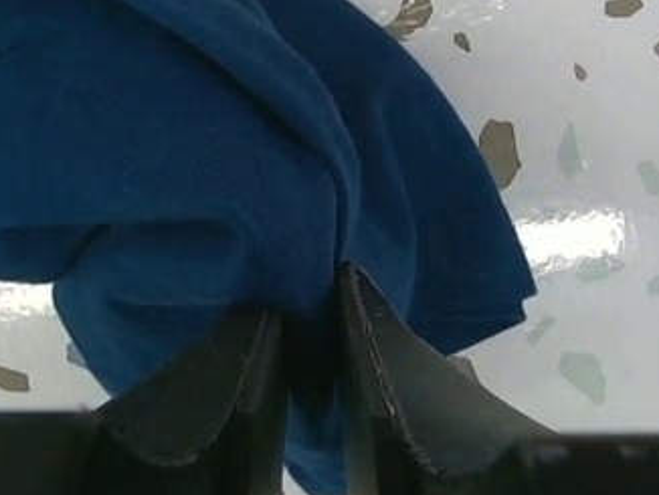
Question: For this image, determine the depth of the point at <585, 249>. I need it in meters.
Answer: 0.236 m

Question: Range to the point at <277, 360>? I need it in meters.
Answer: 0.115 m

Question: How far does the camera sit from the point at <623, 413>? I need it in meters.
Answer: 0.250 m

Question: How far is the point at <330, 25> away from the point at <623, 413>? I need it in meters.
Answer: 0.148 m

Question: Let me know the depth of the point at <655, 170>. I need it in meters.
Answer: 0.230 m

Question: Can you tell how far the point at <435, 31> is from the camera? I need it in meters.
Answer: 0.220 m

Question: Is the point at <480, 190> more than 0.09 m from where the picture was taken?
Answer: Yes

